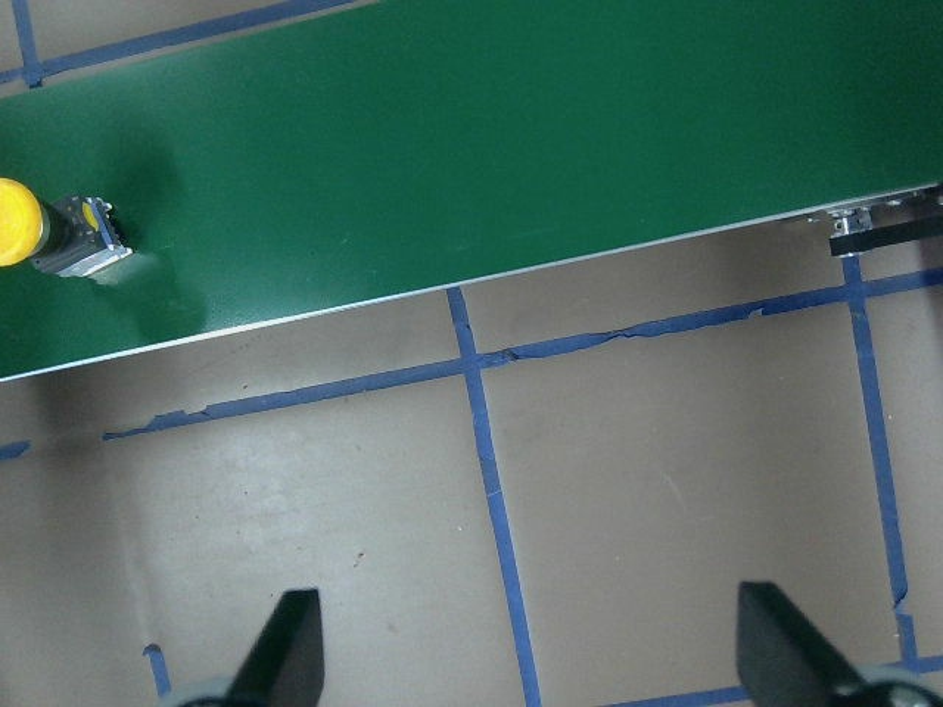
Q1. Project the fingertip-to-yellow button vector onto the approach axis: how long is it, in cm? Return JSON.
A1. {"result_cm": 16.0}

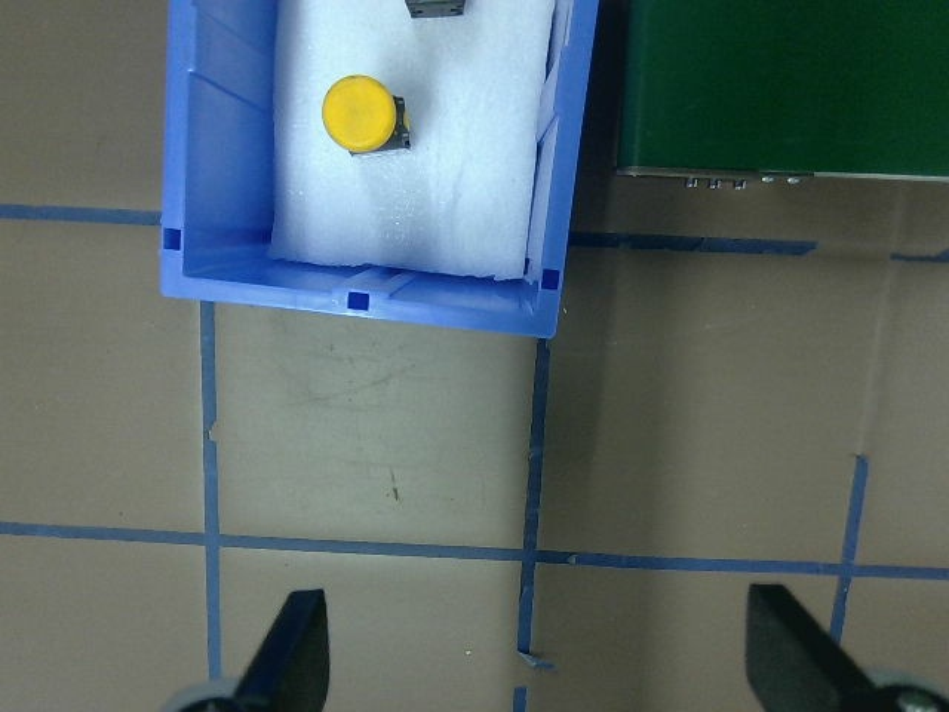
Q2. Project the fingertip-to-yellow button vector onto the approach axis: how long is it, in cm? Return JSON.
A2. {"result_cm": 21.5}

